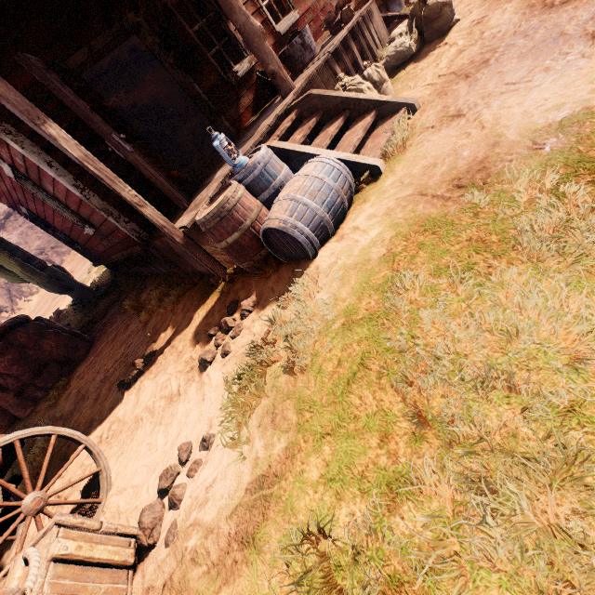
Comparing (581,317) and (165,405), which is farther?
(165,405)

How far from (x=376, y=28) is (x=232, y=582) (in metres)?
8.29

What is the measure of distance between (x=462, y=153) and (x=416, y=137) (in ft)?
3.08

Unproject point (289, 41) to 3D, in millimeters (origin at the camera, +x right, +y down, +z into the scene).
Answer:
(-165, -5347, 6211)

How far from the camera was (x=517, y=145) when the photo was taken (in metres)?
2.20

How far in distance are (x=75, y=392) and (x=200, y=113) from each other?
34.8ft

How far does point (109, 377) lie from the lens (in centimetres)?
482

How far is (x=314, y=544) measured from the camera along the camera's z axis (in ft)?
4.17

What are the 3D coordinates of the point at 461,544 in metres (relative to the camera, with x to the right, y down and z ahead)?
(0.63, 0.94, 1.14)

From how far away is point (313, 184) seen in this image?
2.87m

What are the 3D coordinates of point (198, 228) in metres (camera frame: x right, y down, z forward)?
(-1.27, -0.89, 3.82)

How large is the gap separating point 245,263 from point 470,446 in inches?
106

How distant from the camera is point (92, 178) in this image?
464 centimetres

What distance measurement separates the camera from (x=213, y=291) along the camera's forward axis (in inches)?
163

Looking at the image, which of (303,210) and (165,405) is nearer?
(303,210)

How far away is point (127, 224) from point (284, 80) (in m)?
3.42

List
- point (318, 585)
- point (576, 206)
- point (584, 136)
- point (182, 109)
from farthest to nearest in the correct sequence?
1. point (182, 109)
2. point (584, 136)
3. point (576, 206)
4. point (318, 585)

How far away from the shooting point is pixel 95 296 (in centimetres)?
1023

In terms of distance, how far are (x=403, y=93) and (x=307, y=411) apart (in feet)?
16.3

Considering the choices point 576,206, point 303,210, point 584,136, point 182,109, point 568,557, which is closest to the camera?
point 568,557

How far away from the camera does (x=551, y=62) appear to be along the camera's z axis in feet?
8.66

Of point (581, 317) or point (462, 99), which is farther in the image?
point (462, 99)

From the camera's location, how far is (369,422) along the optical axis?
1.53 m
